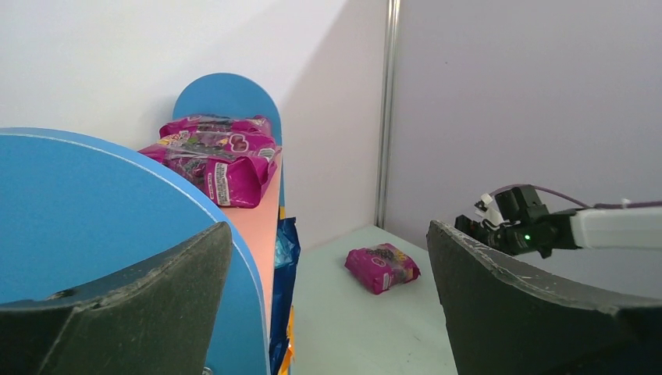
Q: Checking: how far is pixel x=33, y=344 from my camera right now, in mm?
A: 52 millimetres.
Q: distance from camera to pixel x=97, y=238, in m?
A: 0.152 metres.
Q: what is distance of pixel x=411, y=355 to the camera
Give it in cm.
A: 68.5 centimetres.
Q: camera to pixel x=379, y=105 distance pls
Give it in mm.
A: 1091 millimetres.
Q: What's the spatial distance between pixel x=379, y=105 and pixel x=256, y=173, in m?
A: 0.802 metres.
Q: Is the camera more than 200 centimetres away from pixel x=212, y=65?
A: No.
